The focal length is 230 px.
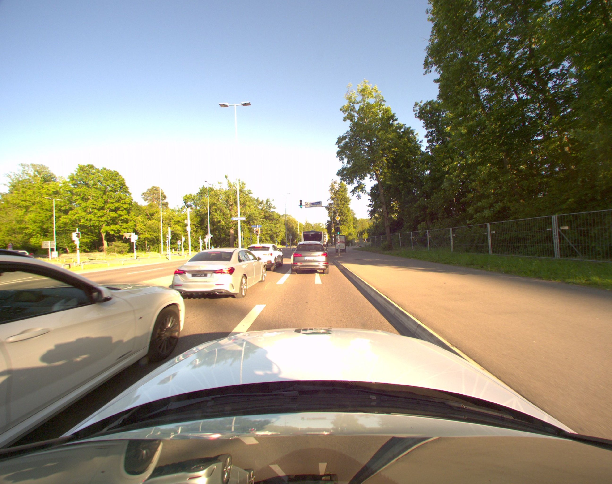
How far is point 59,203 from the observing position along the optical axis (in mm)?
49698

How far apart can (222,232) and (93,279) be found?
67.2m

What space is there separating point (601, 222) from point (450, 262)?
221 inches

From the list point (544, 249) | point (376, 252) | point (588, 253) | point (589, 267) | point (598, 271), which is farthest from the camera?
point (376, 252)

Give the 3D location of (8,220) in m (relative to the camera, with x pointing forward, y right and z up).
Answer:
(49.30, -65.06, 4.32)

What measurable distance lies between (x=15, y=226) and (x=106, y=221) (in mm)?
16552

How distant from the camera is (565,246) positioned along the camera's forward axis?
10.6 m

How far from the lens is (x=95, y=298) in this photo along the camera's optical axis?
7.17 ft

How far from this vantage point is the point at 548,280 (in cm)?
645

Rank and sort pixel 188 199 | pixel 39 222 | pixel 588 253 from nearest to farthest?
pixel 588 253 < pixel 39 222 < pixel 188 199

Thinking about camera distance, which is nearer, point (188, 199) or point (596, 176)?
point (596, 176)

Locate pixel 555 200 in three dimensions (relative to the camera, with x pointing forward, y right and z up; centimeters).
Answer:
(1050, 1126, 183)

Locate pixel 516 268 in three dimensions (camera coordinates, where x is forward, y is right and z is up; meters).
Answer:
(8.43, 7.59, -1.00)

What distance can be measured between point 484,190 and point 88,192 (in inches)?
2791

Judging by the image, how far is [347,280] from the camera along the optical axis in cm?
935

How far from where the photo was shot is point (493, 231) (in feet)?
44.5

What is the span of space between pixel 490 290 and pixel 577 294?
1.50 metres

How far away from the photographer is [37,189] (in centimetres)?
5582

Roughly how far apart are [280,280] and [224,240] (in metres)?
64.7

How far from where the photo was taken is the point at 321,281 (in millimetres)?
9039

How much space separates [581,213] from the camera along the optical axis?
9.40 meters

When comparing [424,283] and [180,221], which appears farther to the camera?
[180,221]

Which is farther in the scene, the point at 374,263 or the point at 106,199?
the point at 106,199
